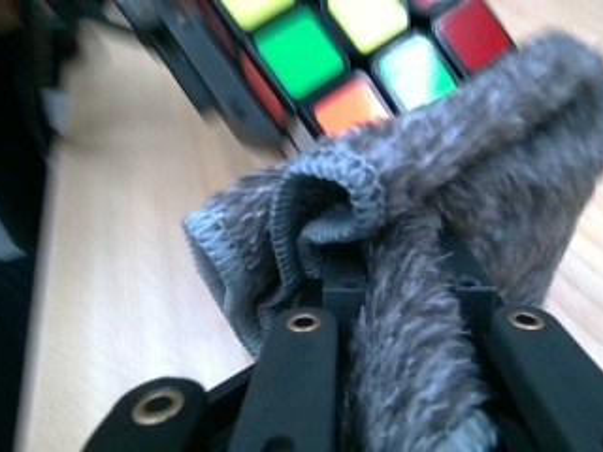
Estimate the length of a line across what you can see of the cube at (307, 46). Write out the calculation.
True size ≈ 2.2 cm
Opposite edges: (271, 71), (327, 33)
Apparent size = sqrt((327 - 271)^2 + (71 - 33)^2) = 68 px
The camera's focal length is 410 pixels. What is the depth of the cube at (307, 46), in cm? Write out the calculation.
Distance from the camera = focal length * true size / apparent size = 410 * 2.2 / 68 = 13.3 cm
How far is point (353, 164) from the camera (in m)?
0.078
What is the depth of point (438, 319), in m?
0.070
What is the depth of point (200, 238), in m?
0.086
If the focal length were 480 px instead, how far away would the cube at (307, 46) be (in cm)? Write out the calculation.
Distance from the camera = focal length * true size / apparent size = 480 * 2.2 / 68 = 15.5 cm
